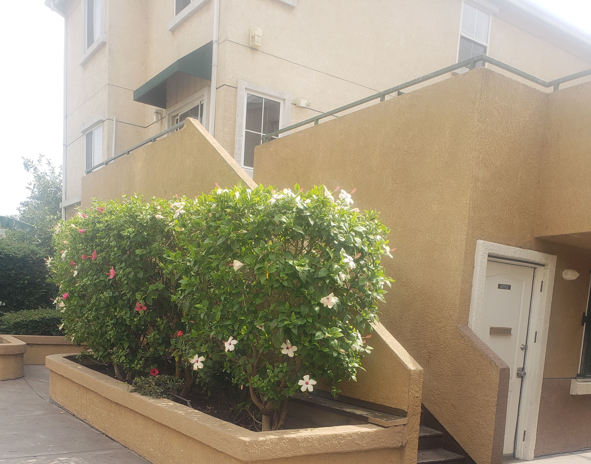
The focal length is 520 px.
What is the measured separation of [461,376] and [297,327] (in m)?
2.04

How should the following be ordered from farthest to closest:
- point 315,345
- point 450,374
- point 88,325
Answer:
point 88,325
point 450,374
point 315,345

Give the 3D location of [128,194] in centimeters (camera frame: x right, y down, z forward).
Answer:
(-332, -75, 1045)

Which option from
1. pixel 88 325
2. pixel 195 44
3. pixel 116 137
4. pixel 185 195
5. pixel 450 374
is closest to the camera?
pixel 450 374

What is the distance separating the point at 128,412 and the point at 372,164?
405cm

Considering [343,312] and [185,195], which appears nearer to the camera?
[343,312]

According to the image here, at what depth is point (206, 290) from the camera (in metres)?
4.88

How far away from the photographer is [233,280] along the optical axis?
15.2ft

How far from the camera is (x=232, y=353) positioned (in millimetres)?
4660

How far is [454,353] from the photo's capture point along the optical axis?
541cm

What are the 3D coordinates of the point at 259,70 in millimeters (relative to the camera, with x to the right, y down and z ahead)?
(-664, -2991, 9750)

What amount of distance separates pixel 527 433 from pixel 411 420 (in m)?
2.52

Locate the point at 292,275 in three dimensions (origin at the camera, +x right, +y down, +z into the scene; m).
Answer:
(-0.02, 0.36, 4.41)

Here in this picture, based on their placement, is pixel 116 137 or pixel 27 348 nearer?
pixel 27 348

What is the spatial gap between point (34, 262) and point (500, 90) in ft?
35.3

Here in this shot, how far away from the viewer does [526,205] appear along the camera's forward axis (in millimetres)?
6035

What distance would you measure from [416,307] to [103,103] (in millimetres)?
9670

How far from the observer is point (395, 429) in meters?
4.55

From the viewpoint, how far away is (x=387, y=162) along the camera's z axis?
6.42m

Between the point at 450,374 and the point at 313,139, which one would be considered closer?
the point at 450,374

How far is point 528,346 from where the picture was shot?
20.6ft

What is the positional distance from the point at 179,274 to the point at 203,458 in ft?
5.54

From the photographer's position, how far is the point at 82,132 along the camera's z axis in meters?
13.9
